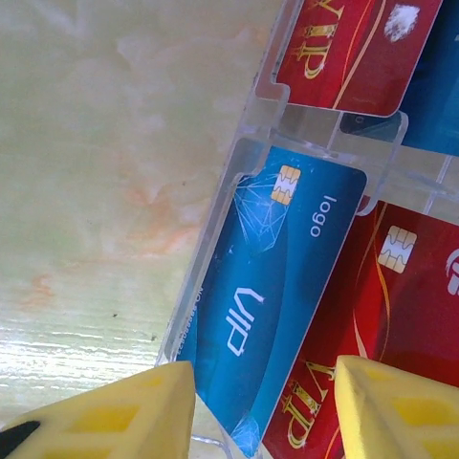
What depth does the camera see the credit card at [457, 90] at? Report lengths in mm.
The depth is 93 mm.
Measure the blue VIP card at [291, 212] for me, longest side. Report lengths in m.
Estimated 0.084 m.
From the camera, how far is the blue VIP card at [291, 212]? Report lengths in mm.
I'd estimate 108 mm.
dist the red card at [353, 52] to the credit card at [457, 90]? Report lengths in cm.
About 3.0 cm, straight-line.
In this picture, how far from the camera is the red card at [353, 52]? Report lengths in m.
The red card at [353, 52] sits about 0.105 m away.
